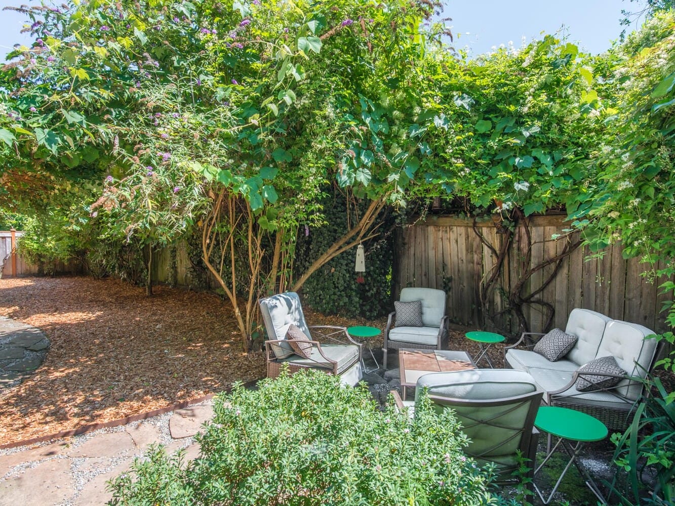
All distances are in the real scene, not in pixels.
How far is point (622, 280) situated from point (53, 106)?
5579 mm

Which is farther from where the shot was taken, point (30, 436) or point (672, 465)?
point (30, 436)

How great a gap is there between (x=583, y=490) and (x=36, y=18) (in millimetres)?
5368

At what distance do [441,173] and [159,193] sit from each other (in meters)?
2.69

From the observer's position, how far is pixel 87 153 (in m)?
3.12

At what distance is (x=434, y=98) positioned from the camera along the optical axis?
143 inches

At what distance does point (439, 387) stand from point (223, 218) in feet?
11.9

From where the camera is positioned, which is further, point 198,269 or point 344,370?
point 198,269

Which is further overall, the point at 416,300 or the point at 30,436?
the point at 416,300

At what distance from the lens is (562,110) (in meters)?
3.43

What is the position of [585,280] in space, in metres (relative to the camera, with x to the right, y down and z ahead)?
(2.81, 0.31, 4.08)

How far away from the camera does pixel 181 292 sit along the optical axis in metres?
8.12

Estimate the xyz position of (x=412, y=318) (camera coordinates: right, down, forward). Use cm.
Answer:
(93, 82, 448)

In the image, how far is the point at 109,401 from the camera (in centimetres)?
316

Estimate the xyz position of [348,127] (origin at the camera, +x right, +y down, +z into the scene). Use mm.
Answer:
(100, -1185, 3387)

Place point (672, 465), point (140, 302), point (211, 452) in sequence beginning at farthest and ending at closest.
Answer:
point (140, 302)
point (672, 465)
point (211, 452)

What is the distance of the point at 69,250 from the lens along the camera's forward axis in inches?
404

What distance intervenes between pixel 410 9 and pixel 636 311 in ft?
12.0

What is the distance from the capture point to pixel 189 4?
10.5 feet

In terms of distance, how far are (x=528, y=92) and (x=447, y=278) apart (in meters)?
2.72

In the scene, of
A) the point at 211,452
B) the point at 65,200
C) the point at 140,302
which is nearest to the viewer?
the point at 211,452

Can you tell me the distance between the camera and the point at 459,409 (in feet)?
5.92

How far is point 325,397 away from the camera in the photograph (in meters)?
1.64
